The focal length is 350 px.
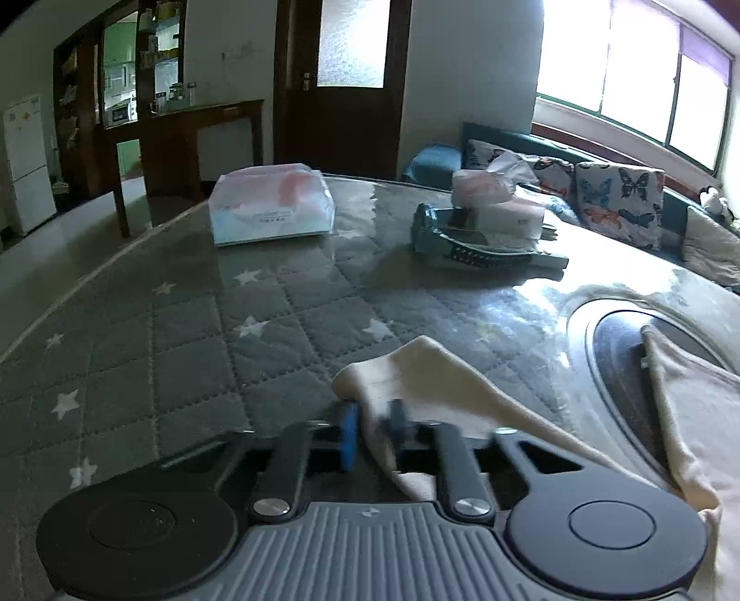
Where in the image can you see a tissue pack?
[271, 206]

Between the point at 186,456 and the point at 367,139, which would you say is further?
the point at 367,139

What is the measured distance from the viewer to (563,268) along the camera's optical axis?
337mm

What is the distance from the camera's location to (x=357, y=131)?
2.030 m

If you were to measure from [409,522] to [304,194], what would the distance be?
1.012 feet

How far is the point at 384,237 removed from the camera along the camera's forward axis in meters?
0.349

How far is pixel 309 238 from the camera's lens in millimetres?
335

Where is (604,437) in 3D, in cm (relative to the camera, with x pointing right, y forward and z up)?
(14.4, 17.0, -7.0)

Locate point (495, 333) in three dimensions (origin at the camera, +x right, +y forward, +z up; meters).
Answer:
(0.089, 0.239, -0.006)

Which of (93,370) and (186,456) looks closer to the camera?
(186,456)

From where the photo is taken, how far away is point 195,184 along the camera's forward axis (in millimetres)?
1654

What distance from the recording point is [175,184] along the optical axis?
220.7 cm

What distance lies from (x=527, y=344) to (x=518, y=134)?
1.919m

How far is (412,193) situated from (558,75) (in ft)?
8.515

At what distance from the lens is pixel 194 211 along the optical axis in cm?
38.6

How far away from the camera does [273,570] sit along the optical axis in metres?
0.043

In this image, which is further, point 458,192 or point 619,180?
point 619,180

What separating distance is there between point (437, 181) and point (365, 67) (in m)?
1.451
